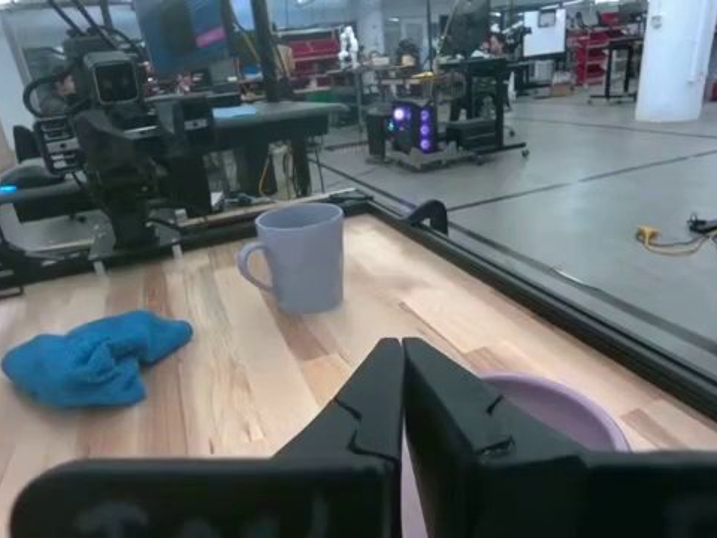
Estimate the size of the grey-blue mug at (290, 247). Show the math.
Physical size ≈ 11.4 cm
Endpoints: (290, 206), (290, 311)
Size in the image = 311 - 206 = 105 px
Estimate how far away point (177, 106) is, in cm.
53.2
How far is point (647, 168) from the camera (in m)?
4.17
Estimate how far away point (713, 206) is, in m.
3.17
